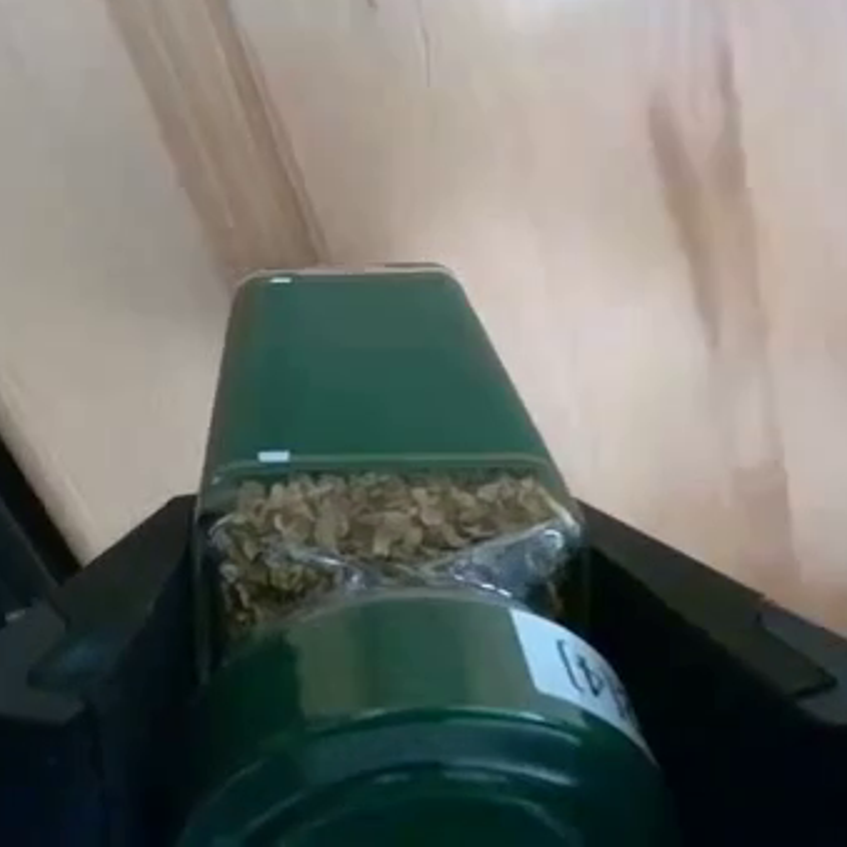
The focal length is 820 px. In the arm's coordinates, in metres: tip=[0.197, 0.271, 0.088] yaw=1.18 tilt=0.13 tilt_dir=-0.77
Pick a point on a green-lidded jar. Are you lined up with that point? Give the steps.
Green-lidded jar: pixel (366, 488)
Spot straight below the gripper: (371, 291)
Error right in the picture ≈ -0.003 m
Error up in the picture ≈ 0.017 m, ignoring height (the point only appears below the landing spot because of the viewpoint)
Picture right, in the arm's axes = (cos(yaw), sin(yaw)) = (cos(1.18), sin(1.18)) = (0.381, 0.925)
Picture up, in the arm's axes = (-sin(yaw), cos(yaw)) = (-0.925, 0.381)
Move = error right * picture right + error up * picture up = -0.003 * (0.381, 0.925) + 0.017 * (-0.925, 0.381) = (-0.017, 0.004) m
Goal = tip + move = (0.197, 0.271) + (-0.017, 0.004) = (0.180, 0.275) m
Length of the move = sqrt((-0.017)^2 + 0.004^2) = 0.017 m
Lined up (within 0.02 m)? 0.017 < 0.02, so yes
